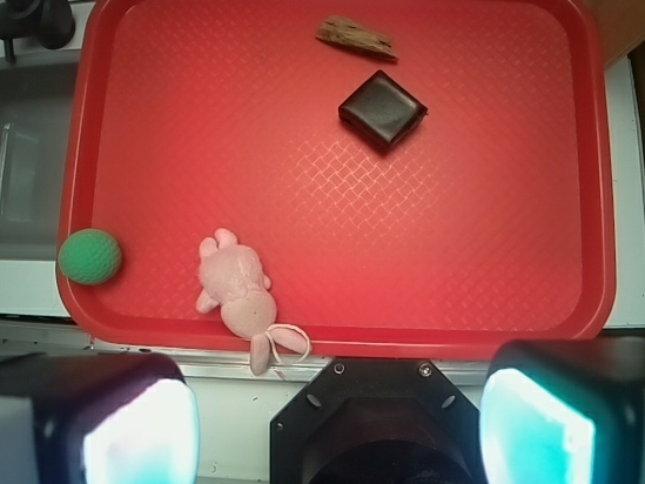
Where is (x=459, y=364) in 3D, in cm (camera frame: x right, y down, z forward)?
(11.5, 10.3, 32.0)

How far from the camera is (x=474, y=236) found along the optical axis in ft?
1.07

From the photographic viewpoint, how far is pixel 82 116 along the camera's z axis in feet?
1.06

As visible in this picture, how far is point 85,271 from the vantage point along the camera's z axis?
11.87 inches

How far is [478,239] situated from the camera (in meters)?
0.33

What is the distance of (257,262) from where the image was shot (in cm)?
30.8

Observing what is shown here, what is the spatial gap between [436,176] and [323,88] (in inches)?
4.91

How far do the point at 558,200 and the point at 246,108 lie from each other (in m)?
0.28

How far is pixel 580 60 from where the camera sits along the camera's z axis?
0.33 meters

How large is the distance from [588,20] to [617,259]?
0.712 ft

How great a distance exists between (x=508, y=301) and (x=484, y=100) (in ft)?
0.58

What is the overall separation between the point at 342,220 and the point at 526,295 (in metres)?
0.17

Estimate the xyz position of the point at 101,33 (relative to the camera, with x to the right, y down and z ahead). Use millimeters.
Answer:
(-200, -189, 333)

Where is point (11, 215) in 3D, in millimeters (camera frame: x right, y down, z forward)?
(-283, -24, 335)

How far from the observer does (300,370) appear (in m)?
0.32

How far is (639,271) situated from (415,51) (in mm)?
283

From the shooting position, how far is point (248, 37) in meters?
0.34

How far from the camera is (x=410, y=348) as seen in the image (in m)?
0.30
